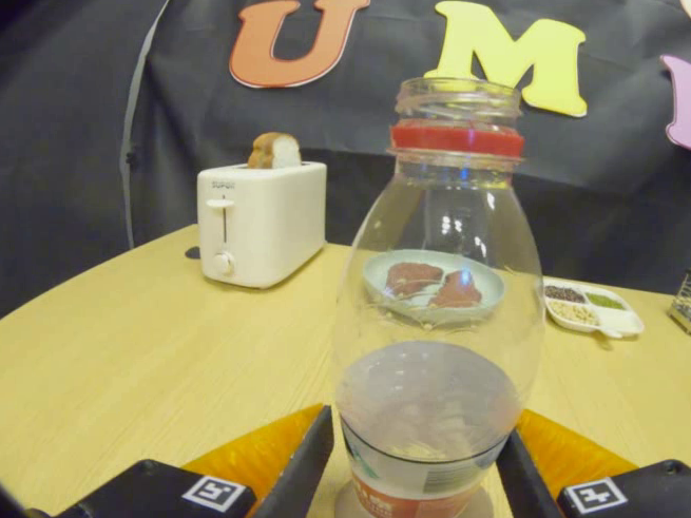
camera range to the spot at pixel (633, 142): 53 centimeters.
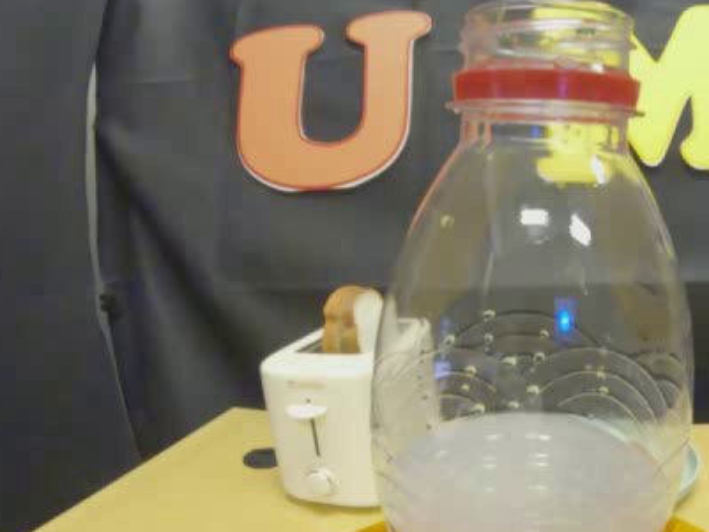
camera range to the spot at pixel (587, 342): 8 centimeters.
